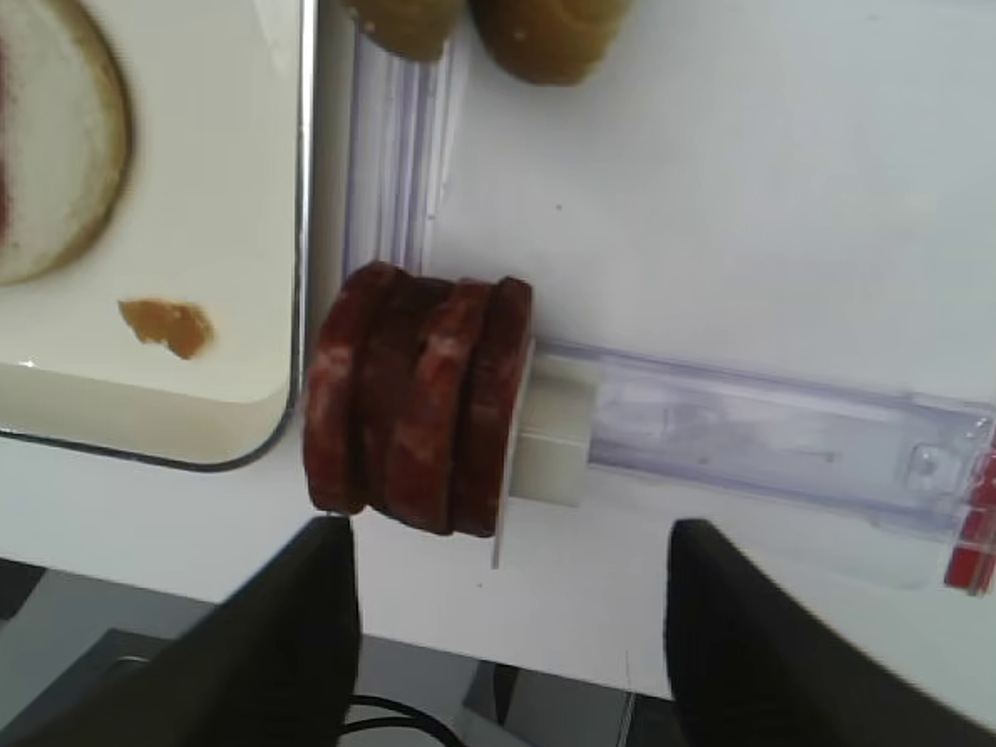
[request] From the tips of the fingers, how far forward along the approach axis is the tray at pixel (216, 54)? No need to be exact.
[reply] approx. 125 millimetres
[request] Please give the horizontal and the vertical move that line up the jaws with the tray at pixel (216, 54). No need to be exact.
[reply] left by 74 millimetres, then up by 69 millimetres
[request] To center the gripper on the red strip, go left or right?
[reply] right
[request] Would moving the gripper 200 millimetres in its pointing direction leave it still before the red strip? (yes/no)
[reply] no
